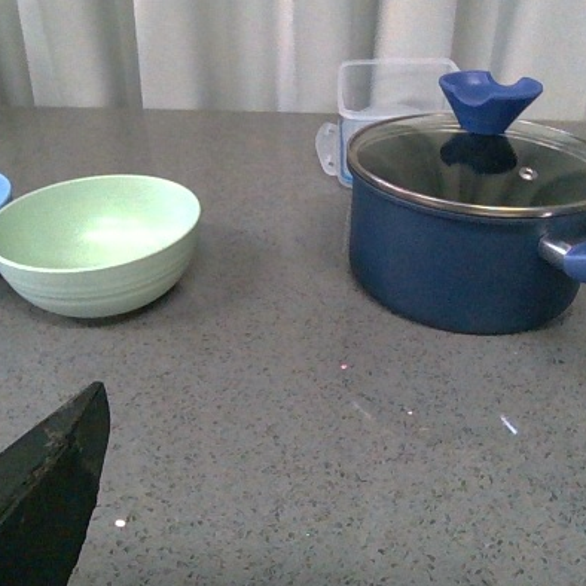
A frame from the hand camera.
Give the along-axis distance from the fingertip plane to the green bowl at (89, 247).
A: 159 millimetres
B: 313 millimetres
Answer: B
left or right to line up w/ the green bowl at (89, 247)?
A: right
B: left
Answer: B
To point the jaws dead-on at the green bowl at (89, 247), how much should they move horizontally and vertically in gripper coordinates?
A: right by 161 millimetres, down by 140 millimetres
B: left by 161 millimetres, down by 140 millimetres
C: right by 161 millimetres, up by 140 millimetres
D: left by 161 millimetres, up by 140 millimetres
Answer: B
